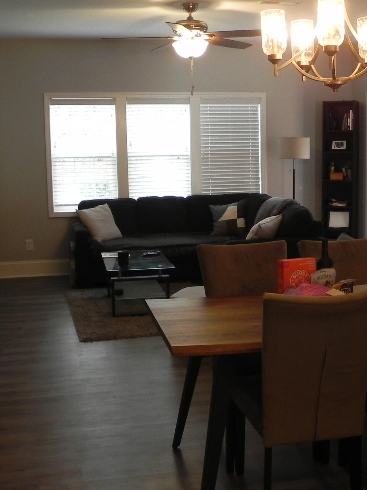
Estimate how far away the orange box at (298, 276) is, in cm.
333.4
